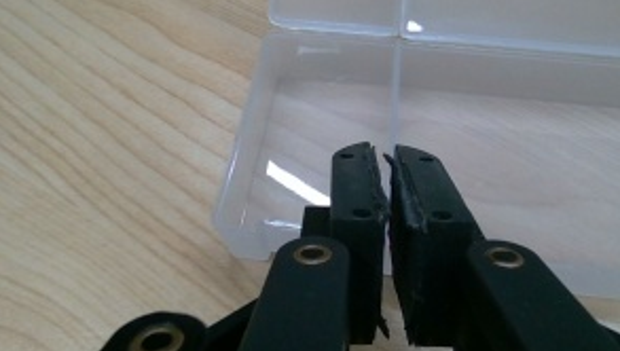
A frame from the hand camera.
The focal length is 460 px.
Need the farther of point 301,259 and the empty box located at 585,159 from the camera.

The empty box located at 585,159

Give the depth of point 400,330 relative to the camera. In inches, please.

4.5 in

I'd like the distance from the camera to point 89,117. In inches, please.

6.3 in

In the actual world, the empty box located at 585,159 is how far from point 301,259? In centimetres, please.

11.4 cm

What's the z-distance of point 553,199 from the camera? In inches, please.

5.3 in

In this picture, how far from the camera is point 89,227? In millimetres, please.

138 mm

